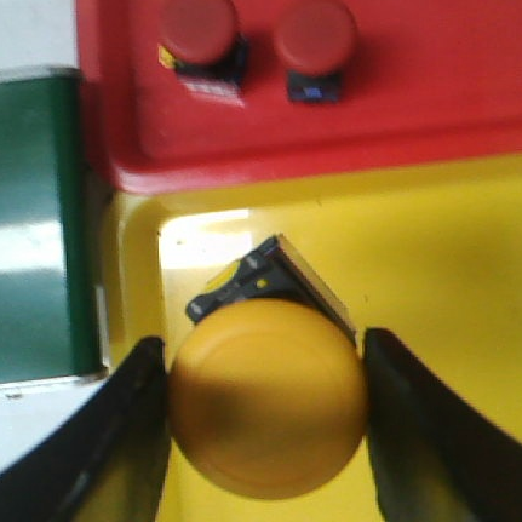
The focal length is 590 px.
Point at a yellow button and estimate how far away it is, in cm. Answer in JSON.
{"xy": [267, 396], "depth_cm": 10.0}
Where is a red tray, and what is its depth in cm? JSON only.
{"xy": [482, 50], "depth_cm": 33.8}
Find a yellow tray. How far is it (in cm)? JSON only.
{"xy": [506, 304], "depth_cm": 33.0}
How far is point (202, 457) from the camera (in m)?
0.10
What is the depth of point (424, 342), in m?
0.33
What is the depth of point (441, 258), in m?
0.33
